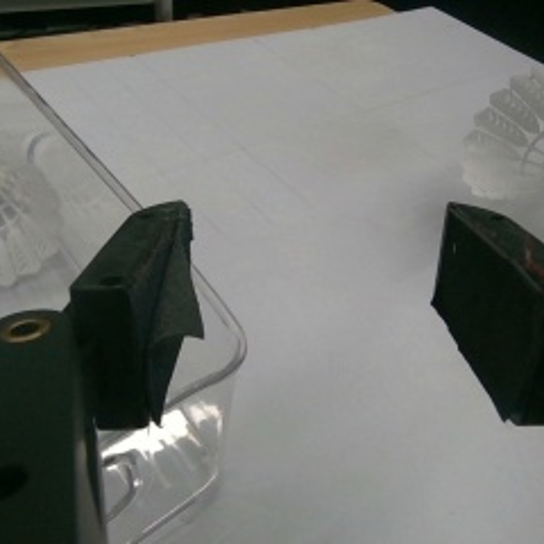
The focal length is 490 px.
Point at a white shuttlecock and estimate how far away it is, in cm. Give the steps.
Pixel: (531, 155)
Endpoints: (531, 71), (535, 193)
Span in the image = sqrt((535 - 531)**2 + (193 - 71)**2) = 122 px
True span ~ 6.1 cm
Depth = focal length * true span / span in the image = 490 * 6.1 / 122 = 24.5 cm
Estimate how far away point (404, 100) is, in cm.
42.1
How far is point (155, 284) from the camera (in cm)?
8.7
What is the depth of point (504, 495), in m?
0.188
